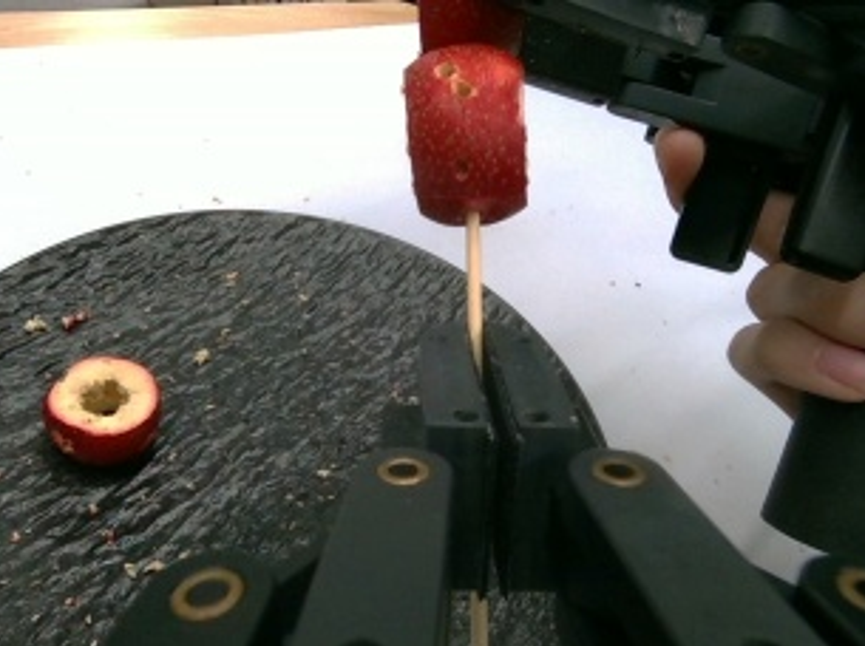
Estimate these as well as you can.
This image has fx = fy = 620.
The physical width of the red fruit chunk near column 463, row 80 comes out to eighteen millimetres.
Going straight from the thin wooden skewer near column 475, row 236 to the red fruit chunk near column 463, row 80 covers twenty-four millimetres.
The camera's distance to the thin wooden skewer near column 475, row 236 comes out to one hundred three millimetres.
